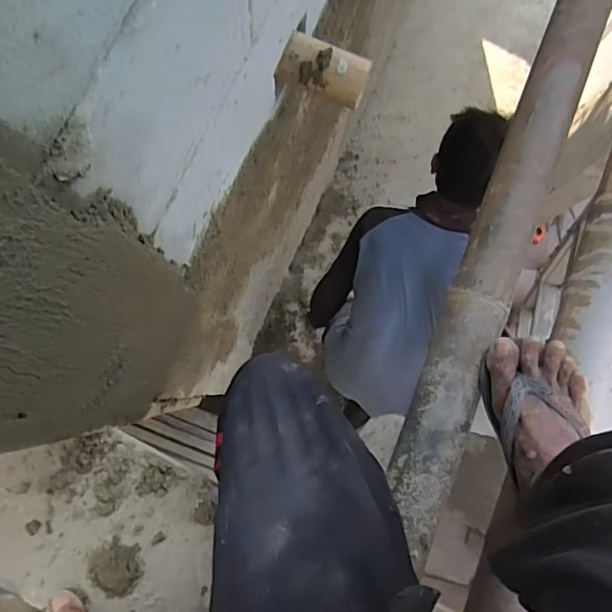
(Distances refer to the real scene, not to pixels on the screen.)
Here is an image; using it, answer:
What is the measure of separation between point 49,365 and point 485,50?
2556 mm

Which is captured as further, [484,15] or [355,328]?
[484,15]

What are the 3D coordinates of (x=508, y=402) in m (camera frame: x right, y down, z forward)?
(0.206, 0.098, 0.521)

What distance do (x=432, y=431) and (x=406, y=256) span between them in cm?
69.6

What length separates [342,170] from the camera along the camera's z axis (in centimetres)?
237.9

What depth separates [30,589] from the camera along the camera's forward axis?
50.3 centimetres

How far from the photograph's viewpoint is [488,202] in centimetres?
62.3

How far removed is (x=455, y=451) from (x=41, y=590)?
442mm

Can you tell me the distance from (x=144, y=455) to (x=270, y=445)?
15.2 cm

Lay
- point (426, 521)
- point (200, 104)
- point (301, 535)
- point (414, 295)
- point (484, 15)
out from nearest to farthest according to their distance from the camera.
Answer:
point (301, 535) < point (200, 104) < point (426, 521) < point (414, 295) < point (484, 15)

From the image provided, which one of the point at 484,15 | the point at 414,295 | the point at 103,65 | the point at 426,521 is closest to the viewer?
the point at 103,65

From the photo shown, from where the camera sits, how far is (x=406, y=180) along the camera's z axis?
7.887ft

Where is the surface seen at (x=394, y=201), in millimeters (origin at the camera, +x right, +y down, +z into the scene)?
(415, -493, 2417)

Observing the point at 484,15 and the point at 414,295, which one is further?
the point at 484,15

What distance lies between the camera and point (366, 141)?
7.797 ft

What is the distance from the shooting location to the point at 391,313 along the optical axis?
1.26m

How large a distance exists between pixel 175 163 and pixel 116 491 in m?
0.33

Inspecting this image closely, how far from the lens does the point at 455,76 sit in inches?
96.36

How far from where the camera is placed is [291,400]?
482 millimetres

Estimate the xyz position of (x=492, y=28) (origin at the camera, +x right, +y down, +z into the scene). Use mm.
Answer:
(849, -1269, 2345)

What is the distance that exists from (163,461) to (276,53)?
0.48m

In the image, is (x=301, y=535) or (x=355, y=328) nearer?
(x=301, y=535)

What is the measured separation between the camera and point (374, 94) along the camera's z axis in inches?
92.68
